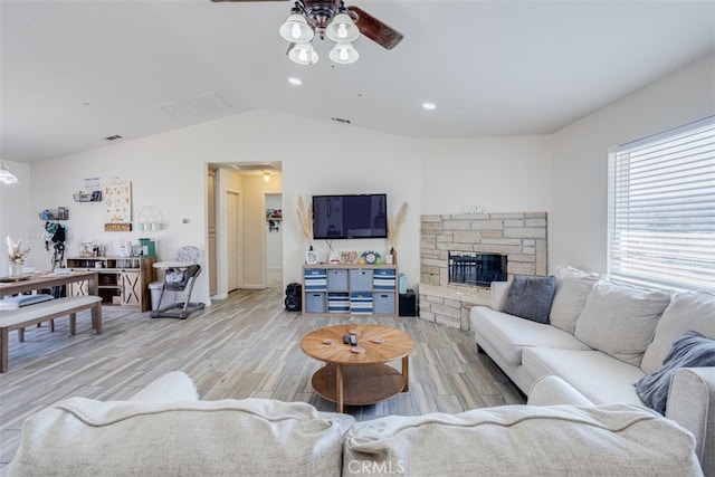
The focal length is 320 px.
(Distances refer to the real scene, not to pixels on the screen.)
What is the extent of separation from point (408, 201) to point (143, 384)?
4053 millimetres

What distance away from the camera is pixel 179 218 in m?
5.48

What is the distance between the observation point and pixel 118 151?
18.2ft

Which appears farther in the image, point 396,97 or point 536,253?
point 536,253

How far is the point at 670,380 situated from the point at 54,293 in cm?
753

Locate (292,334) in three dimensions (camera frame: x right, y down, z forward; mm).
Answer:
(-840, 1235, 4078)

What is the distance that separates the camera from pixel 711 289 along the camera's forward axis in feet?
7.62

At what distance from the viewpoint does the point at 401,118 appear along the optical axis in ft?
14.3

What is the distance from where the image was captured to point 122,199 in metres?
5.56

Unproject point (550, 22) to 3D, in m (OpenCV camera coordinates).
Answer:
(1.35, -1.51, 2.22)

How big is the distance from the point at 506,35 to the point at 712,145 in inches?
67.1

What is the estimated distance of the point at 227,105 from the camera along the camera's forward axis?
4910 millimetres

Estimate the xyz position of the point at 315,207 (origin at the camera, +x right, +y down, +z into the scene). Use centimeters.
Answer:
(-67, -50, 511)

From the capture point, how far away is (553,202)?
457 centimetres

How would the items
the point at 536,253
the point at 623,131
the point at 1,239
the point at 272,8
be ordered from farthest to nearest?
the point at 1,239 → the point at 536,253 → the point at 623,131 → the point at 272,8

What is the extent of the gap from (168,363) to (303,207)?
287 centimetres

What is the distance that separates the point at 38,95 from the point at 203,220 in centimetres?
246

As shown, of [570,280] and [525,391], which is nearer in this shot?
[525,391]

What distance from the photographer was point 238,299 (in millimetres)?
6020

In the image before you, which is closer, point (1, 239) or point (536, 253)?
point (536, 253)

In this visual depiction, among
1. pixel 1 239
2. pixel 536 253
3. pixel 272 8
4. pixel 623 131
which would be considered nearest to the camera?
pixel 272 8

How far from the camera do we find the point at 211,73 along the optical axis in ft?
12.9

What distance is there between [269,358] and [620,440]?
10.4 ft
